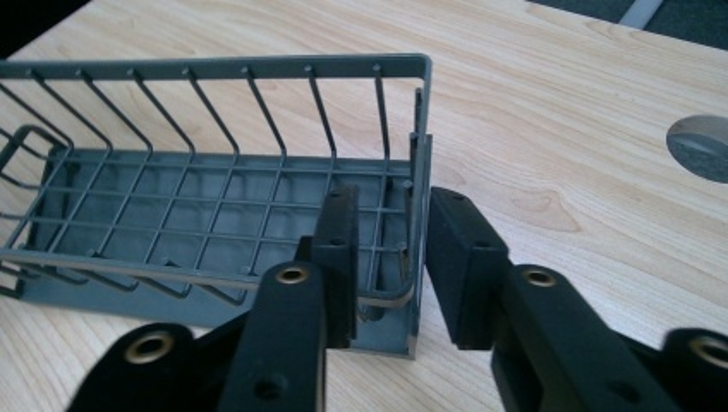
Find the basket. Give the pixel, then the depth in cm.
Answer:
(213,198), 20.1 cm

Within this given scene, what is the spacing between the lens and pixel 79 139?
0.29 m

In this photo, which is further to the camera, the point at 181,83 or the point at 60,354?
the point at 181,83

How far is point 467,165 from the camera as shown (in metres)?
0.23

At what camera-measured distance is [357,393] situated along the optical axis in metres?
0.18

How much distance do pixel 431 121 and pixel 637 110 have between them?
129 mm

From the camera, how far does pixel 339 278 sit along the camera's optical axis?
0.08m

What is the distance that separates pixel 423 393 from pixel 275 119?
20.2 cm

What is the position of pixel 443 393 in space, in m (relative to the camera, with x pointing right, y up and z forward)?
(0.037, -0.087, 0.172)

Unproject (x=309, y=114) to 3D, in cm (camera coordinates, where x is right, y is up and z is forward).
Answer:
(-3.9, 6.6, 27.0)

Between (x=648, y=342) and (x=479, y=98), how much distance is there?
0.555 ft

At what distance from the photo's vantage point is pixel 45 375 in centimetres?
20.3

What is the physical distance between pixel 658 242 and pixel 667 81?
0.12m

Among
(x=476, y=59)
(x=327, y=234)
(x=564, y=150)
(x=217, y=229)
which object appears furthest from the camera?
(x=476, y=59)

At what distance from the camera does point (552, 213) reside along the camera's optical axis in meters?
0.21

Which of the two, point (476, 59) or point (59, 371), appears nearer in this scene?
point (59, 371)

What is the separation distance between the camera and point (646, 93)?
0.788 ft

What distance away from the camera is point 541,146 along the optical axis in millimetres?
231
